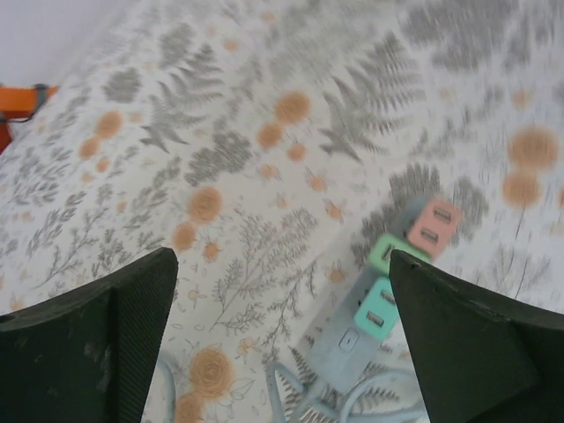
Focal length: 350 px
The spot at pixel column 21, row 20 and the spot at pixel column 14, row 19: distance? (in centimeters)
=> About 0.8 centimeters.
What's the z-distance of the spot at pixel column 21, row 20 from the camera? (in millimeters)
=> About 458 millimeters.
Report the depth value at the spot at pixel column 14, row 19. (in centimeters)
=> About 45.2 centimeters.
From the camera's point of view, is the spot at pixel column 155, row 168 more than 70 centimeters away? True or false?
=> False.
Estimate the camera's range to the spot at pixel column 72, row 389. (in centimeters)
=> About 7.7 centimeters.
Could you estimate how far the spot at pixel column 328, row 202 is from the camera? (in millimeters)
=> About 350 millimeters.
